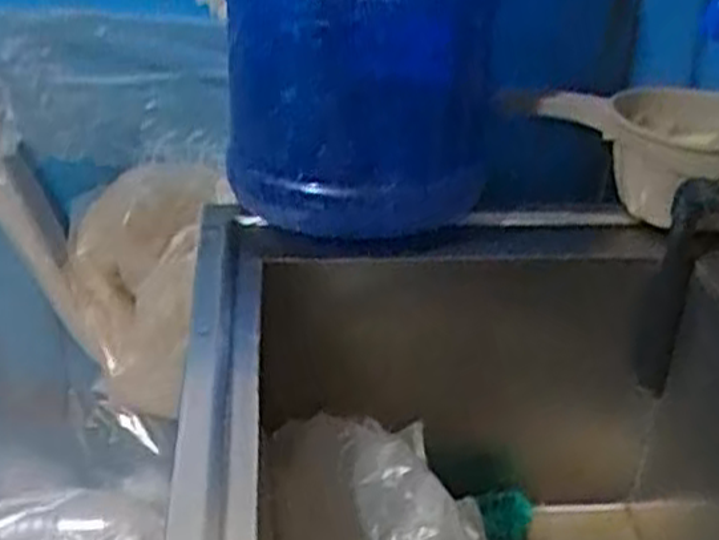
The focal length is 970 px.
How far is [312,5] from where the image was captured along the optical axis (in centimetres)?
84.0

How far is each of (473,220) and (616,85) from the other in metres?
0.249

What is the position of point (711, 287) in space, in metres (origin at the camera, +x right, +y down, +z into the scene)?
(0.367, 0.019, 0.999)

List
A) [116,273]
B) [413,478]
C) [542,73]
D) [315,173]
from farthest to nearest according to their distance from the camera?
[116,273], [542,73], [315,173], [413,478]

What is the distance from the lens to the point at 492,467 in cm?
103.7

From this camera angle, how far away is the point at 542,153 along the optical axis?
108.2 cm

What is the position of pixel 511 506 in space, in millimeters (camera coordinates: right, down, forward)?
(171, 267, 1093)

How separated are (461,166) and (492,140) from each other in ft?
0.141

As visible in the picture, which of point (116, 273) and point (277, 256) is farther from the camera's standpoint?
point (116, 273)

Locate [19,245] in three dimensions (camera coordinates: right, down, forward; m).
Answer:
(-0.400, -0.029, 1.160)

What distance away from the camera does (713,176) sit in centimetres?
93.7

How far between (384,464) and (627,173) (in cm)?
40.8

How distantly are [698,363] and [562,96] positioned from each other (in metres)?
0.330

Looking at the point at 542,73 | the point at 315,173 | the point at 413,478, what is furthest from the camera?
the point at 542,73

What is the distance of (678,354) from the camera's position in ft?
3.434

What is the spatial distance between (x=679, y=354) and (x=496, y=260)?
0.233m

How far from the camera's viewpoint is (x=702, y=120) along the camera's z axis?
1.059 meters

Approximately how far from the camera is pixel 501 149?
3.425ft

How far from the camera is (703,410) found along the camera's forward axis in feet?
3.422

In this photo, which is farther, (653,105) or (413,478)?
(653,105)

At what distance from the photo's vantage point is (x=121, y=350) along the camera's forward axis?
1.274 metres

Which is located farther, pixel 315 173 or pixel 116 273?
pixel 116 273

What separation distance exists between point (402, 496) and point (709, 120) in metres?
0.545
